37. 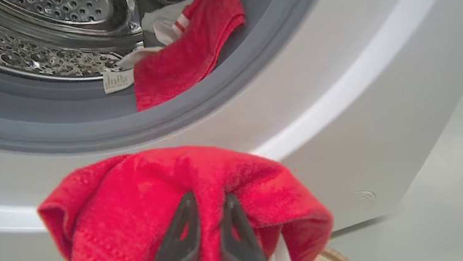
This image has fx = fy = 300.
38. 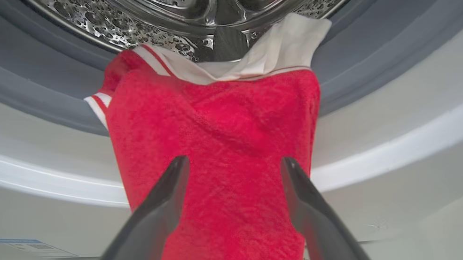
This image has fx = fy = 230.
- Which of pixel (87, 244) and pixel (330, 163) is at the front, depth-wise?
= pixel (330, 163)
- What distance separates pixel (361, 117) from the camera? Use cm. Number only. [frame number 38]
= 15.7
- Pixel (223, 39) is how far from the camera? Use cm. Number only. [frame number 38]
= 41.9
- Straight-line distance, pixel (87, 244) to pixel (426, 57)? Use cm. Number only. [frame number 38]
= 37.9
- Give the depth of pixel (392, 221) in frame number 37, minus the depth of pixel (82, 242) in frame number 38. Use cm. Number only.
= 24.1
